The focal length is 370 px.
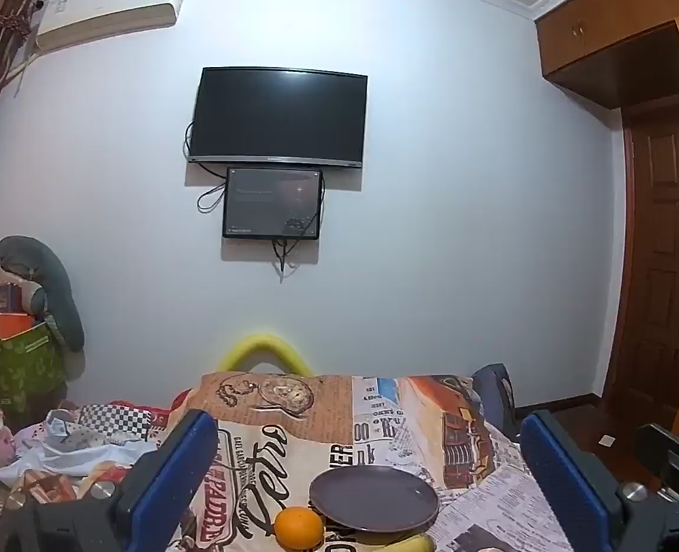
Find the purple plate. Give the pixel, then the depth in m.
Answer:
(374, 499), 0.474 m

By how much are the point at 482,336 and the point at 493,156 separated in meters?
0.919

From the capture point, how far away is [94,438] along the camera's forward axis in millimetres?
638

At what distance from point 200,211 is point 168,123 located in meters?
0.440

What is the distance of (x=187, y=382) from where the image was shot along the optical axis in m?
1.490

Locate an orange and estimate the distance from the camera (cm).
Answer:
(298,528), 36.9 cm

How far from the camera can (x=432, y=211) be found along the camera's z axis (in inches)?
63.87

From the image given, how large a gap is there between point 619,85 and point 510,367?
1795 millimetres

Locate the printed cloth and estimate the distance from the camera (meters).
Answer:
[511, 524], 0.393 meters

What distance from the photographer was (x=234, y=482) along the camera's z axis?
495 millimetres

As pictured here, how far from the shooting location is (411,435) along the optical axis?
2.173 feet

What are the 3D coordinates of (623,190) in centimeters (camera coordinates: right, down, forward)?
(177.8, -59.4, 175.7)

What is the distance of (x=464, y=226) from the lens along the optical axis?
5.436 ft

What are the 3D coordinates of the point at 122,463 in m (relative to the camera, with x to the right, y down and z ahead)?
(-0.453, 0.364, 0.574)

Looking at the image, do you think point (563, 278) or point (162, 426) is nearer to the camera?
point (162, 426)

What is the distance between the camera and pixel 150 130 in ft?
4.498

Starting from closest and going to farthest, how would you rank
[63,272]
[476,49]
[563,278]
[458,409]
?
[458,409] → [63,272] → [476,49] → [563,278]

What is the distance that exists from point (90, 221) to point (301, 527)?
5.110 feet

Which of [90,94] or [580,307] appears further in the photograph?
[580,307]

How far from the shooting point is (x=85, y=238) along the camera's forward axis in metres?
1.349
